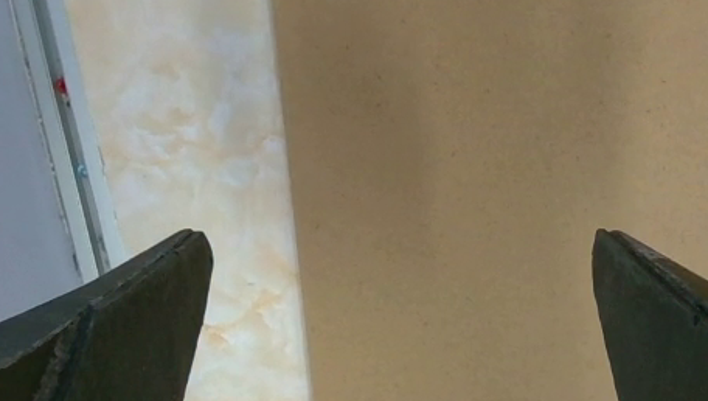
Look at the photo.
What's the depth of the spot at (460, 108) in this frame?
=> 23.7 cm
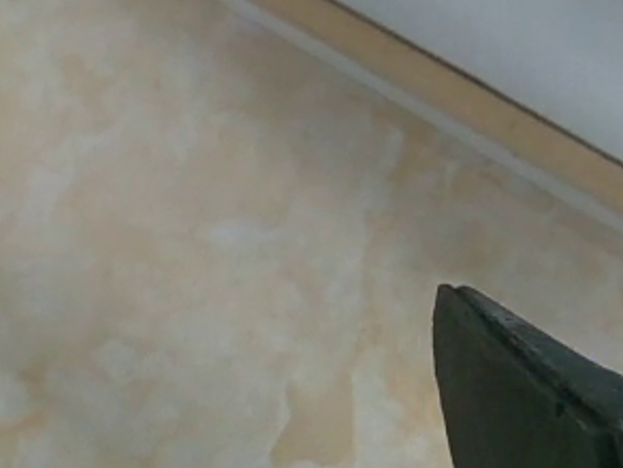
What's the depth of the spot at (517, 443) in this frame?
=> 11.4 cm
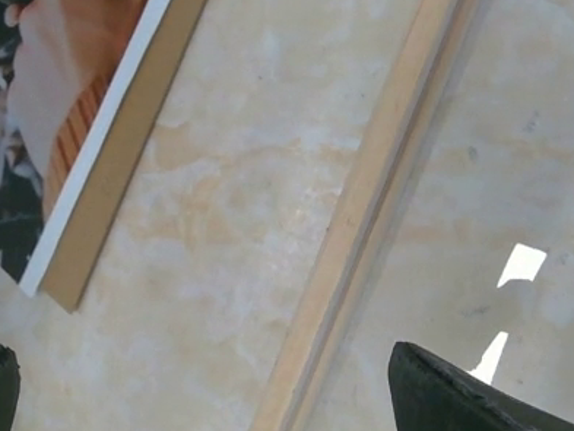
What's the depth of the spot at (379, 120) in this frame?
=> 30.2 cm
